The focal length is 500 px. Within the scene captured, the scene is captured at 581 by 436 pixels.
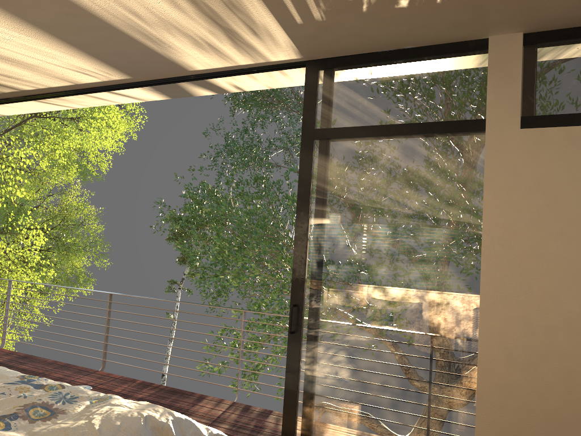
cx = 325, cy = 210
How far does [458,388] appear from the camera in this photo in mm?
2504

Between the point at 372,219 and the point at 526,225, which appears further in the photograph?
the point at 372,219

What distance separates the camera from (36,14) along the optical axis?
2.22m

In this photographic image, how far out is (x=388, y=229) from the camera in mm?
2749

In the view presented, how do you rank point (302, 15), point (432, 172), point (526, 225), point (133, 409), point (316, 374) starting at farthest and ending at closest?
point (316, 374)
point (432, 172)
point (526, 225)
point (302, 15)
point (133, 409)

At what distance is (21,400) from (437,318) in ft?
6.44

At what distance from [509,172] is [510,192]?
102 millimetres

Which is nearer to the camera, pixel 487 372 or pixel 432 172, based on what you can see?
pixel 487 372

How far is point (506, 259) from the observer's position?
2.44 meters

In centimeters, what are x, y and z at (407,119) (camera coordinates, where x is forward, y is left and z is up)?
(277, -45, 50)

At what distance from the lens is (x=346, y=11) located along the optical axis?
2.19m

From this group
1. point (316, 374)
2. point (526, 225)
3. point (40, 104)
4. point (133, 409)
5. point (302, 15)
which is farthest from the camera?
point (40, 104)

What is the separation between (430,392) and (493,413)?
315 millimetres

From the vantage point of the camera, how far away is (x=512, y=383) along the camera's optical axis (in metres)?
2.37

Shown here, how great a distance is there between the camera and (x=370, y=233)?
2795 mm

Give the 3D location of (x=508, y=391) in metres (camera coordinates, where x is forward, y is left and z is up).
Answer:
(2.37, -0.86, -0.86)

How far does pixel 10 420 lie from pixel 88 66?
2176 mm

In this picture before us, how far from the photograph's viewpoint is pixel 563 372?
2.28 meters

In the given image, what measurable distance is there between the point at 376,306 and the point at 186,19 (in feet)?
5.66

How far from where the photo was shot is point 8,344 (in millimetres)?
16450

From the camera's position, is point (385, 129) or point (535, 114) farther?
point (385, 129)

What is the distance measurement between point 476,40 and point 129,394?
12.6 feet

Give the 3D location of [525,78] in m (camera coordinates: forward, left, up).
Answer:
(2.51, -1.00, 0.66)
